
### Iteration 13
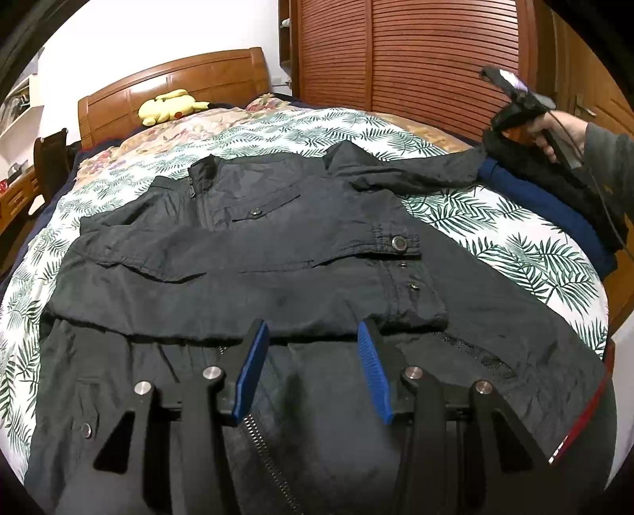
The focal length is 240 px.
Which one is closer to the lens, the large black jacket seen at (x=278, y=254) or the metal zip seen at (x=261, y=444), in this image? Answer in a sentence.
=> Of the large black jacket seen at (x=278, y=254) and the metal zip seen at (x=261, y=444), the shallower in depth is the metal zip.
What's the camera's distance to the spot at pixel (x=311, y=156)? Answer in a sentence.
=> The spot at pixel (x=311, y=156) lies at roughly 50.5 centimetres from the camera.

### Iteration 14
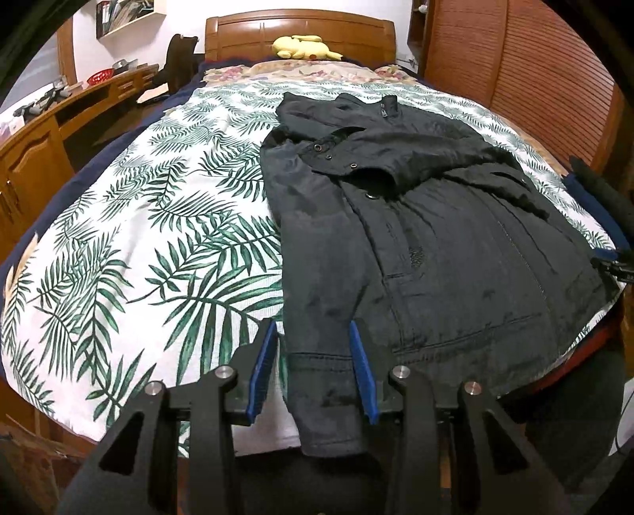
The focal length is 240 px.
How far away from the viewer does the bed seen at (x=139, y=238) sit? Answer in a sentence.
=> The camera depth at the bed seen at (x=139, y=238) is 18.9 centimetres.
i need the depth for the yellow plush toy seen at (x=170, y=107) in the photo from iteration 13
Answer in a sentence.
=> The z-distance from the camera to the yellow plush toy seen at (x=170, y=107) in the photo from iteration 13 is 106.9 centimetres.
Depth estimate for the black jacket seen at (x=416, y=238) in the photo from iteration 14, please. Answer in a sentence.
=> The estimated depth of the black jacket seen at (x=416, y=238) in the photo from iteration 14 from the camera is 17.8 centimetres.

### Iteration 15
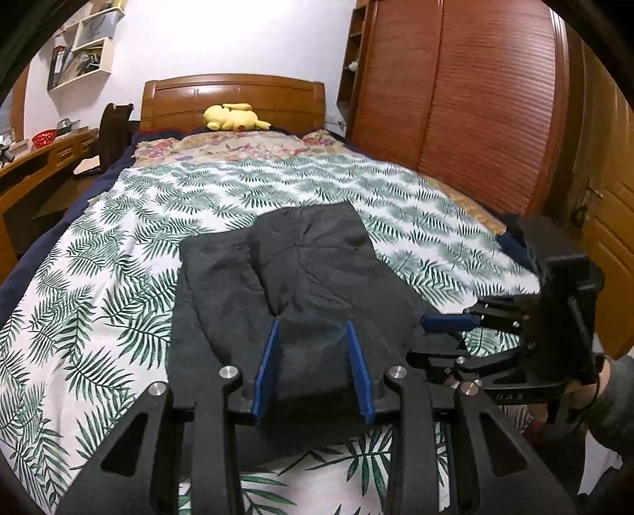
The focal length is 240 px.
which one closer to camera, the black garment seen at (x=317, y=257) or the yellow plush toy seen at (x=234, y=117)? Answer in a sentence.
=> For the black garment seen at (x=317, y=257) versus the yellow plush toy seen at (x=234, y=117), closer to the camera is the black garment.
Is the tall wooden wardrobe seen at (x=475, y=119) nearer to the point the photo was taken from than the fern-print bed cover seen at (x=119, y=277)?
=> No.
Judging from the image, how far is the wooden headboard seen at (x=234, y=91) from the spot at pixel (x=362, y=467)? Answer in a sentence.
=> The segment joining the wooden headboard seen at (x=234, y=91) and the spot at pixel (x=362, y=467) has a length of 200.7 centimetres.
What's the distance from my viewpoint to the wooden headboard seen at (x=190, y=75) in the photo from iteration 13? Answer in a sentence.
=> From where the picture was taken, the wooden headboard seen at (x=190, y=75) in the photo from iteration 13 is about 113.9 centimetres away.
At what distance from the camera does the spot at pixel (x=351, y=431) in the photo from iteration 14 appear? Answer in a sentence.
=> The depth of the spot at pixel (x=351, y=431) in the photo from iteration 14 is 9.3 centimetres.
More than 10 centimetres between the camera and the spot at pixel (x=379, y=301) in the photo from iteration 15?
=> Yes.
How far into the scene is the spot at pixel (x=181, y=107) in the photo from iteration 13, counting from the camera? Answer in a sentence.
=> The spot at pixel (x=181, y=107) in the photo from iteration 13 has a depth from the camera of 111.0 centimetres.
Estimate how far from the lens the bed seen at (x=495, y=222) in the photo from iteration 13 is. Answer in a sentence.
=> The bed seen at (x=495, y=222) in the photo from iteration 13 lies at roughly 31.0 centimetres from the camera.
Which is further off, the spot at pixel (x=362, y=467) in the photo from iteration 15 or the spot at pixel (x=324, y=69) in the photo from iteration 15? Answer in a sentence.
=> Of the spot at pixel (x=362, y=467) in the photo from iteration 15 and the spot at pixel (x=324, y=69) in the photo from iteration 15, the more remote from the camera is the spot at pixel (x=324, y=69) in the photo from iteration 15.
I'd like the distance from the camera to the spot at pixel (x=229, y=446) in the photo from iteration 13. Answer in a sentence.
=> The z-distance from the camera to the spot at pixel (x=229, y=446) in the photo from iteration 13 is 10.7 centimetres.
